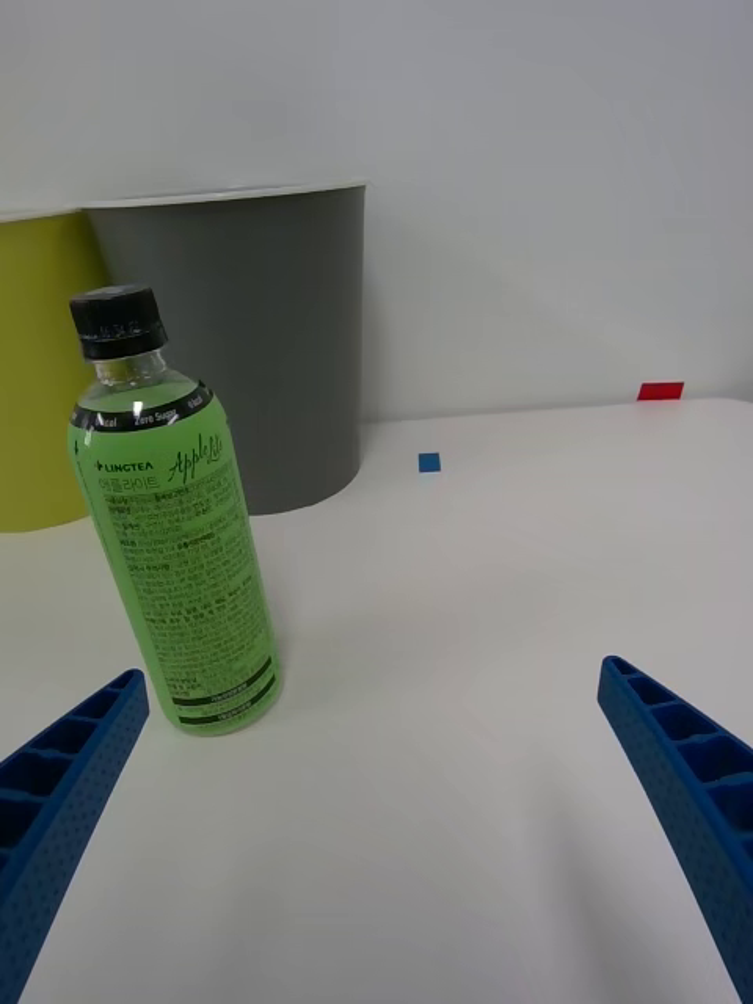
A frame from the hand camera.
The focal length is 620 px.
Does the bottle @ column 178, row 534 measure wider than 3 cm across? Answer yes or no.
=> yes
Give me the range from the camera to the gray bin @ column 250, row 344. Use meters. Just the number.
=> 0.414
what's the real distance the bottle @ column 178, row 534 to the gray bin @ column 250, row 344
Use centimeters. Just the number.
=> 20.8
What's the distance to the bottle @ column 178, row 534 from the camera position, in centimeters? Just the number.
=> 24.3
